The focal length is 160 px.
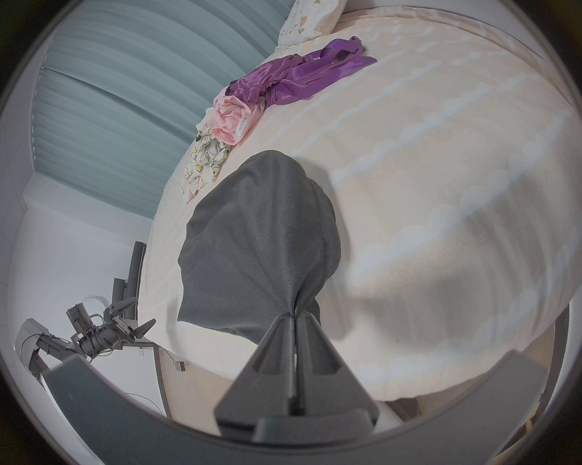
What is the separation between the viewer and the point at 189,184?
387mm

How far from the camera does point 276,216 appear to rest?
0.114m

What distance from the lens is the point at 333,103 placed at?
172mm

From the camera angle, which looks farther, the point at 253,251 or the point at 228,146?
the point at 228,146

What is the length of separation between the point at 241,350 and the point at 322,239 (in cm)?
15.6

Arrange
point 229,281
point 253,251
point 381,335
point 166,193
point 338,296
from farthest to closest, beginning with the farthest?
point 166,193 → point 229,281 → point 253,251 → point 338,296 → point 381,335

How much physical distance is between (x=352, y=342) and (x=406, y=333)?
1.44 inches

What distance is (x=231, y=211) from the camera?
170 millimetres

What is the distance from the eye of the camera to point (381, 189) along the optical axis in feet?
0.360

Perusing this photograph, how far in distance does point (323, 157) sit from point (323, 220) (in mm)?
83

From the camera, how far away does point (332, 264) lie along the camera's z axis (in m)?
0.110

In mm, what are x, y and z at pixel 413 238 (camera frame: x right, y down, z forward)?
(81, 4, 88)

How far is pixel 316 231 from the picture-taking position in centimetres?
11.0

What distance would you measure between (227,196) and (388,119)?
202 mm

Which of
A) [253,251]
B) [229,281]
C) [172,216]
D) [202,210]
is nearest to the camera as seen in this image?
[253,251]

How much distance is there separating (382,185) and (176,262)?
1.584 ft

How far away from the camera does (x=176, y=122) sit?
1138 mm

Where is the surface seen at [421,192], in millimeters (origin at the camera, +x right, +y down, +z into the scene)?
(93, -29, 90)

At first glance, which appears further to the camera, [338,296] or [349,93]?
[349,93]

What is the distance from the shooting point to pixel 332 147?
0.496ft

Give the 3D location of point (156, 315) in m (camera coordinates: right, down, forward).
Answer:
(-0.502, 0.308, 0.432)

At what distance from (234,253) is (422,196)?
17.1cm

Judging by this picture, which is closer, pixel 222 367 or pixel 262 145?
pixel 222 367
